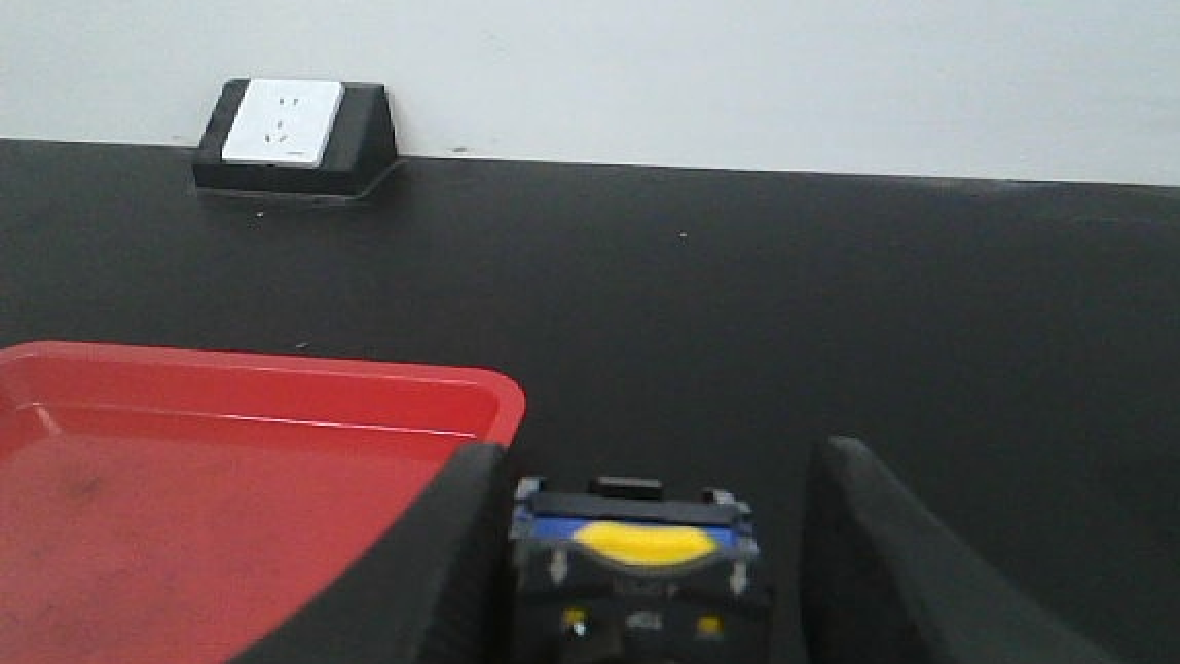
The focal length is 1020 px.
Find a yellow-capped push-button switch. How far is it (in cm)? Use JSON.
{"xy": [632, 543], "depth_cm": 9.4}
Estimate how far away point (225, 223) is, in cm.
81.1
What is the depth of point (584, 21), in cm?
83.3
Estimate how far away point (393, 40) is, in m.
0.869
